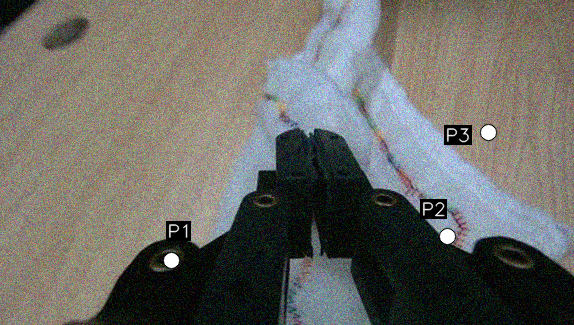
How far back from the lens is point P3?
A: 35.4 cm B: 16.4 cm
B

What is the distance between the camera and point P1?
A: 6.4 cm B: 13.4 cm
A

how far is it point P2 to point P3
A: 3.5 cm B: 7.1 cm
B

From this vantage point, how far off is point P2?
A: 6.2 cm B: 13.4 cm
B

